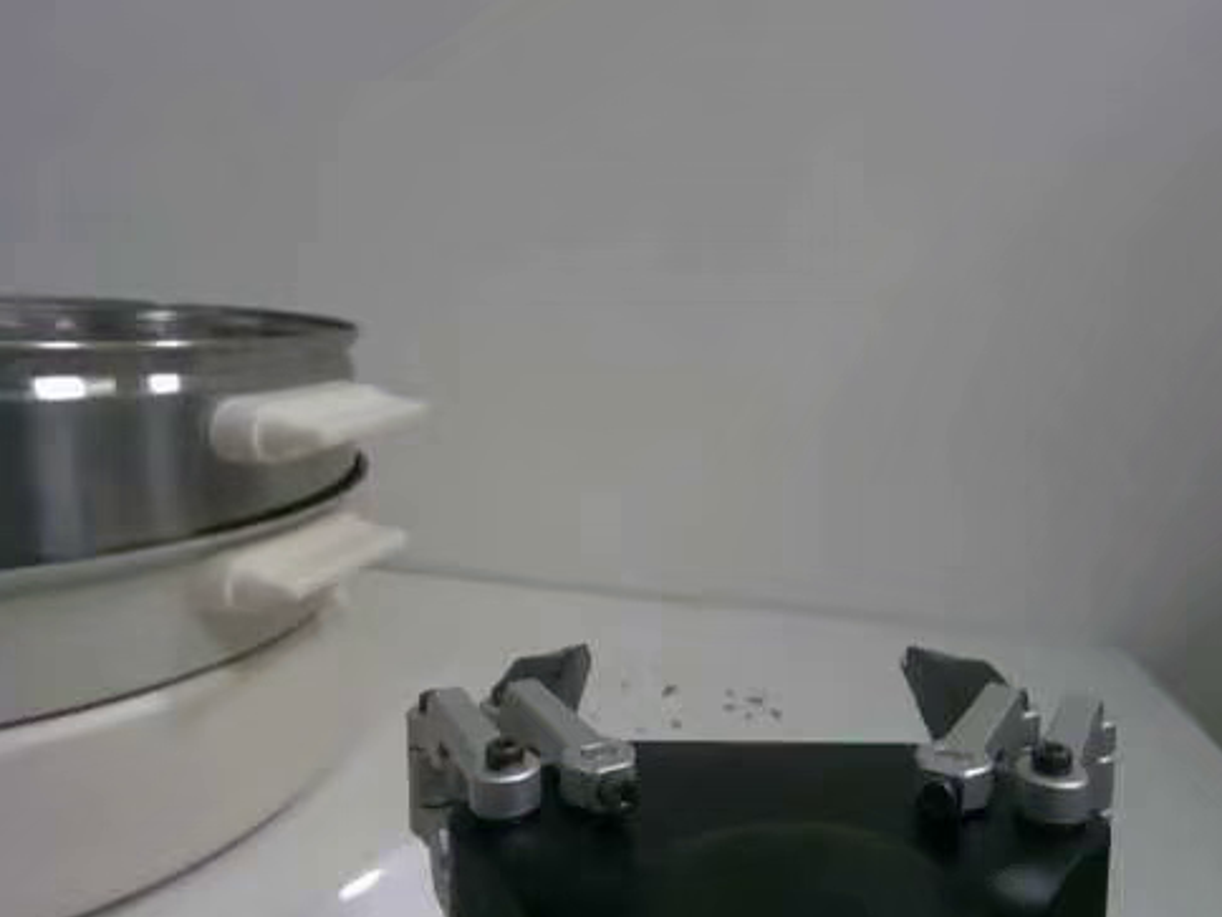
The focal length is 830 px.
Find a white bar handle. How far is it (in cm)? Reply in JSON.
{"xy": [273, 428], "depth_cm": 30.1}
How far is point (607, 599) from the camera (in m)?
0.670
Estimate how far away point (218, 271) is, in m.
0.670
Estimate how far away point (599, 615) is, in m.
0.643
